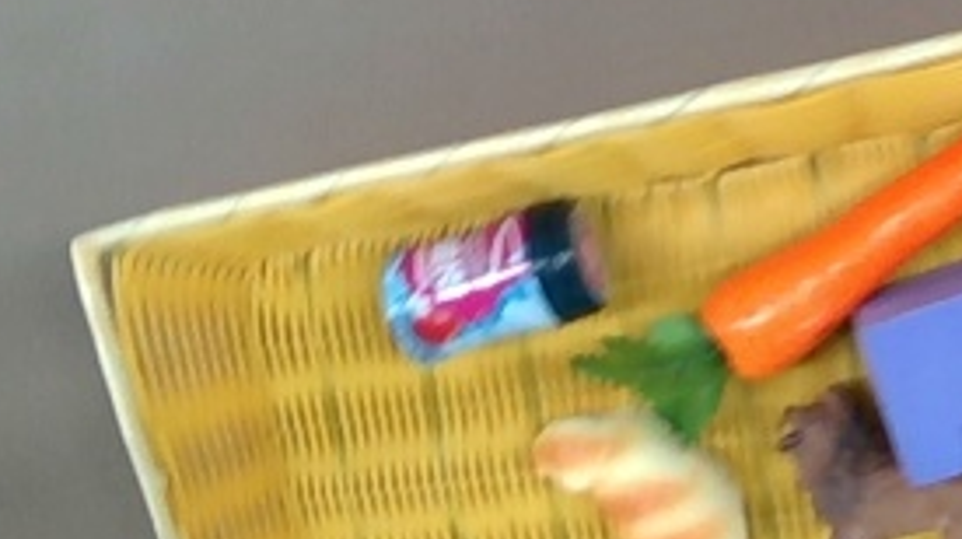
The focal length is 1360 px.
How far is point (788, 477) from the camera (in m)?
0.556
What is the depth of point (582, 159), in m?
0.505
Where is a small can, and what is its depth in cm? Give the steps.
Pixel: (526, 271)
Edge pixels: (385, 317), (599, 249)
Span in the image = sqrt((599 - 385)^2 + (317 - 249)^2) = 225 px
True span ≈ 8.6 cm
Depth = focal length * true span / span in the image = 1360 * 8.6 / 225 = 52.0 cm
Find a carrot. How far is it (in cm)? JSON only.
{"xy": [785, 302], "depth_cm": 51.0}
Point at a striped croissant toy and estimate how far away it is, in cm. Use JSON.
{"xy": [666, 498], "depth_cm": 53.1}
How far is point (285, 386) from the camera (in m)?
0.584
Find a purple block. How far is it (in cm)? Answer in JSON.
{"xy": [946, 337], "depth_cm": 48.2}
